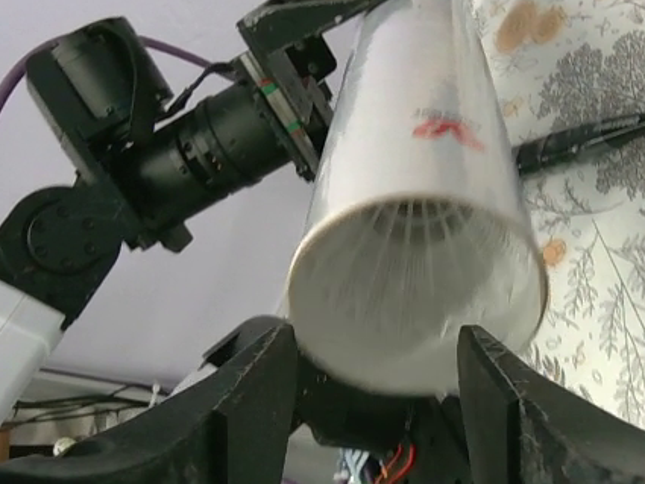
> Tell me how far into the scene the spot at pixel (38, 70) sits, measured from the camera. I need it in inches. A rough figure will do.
14 inches
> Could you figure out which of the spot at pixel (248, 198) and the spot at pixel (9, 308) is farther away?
The spot at pixel (248, 198)
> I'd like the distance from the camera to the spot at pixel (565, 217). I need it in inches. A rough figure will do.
14 inches
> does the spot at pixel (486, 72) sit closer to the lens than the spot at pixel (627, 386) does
Yes
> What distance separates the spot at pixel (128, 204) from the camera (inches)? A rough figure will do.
14 inches
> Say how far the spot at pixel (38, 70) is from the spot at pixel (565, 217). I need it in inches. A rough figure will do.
13 inches
